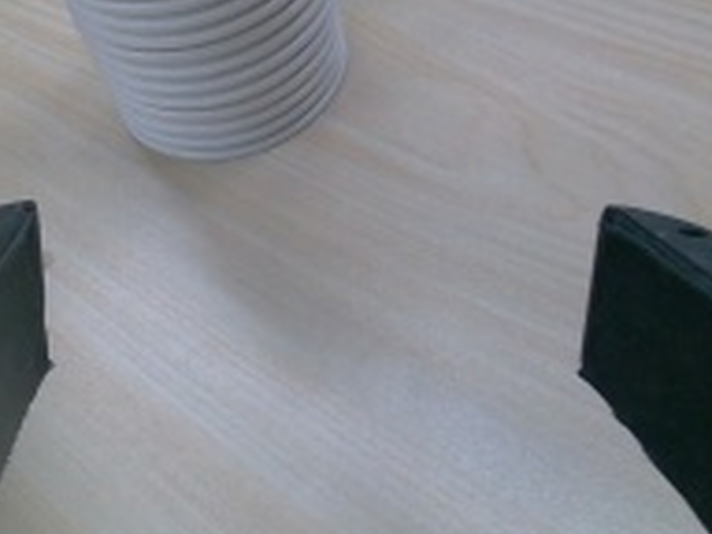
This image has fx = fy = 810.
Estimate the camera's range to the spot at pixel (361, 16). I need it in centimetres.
24.9 centimetres.
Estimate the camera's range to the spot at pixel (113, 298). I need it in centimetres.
20.4 centimetres.
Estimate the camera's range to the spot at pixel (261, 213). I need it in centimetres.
21.3 centimetres.
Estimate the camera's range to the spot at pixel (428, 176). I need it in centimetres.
21.3 centimetres.
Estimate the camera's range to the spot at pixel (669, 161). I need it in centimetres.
20.7 centimetres.
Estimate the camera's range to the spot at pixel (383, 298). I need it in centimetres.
19.5 centimetres.
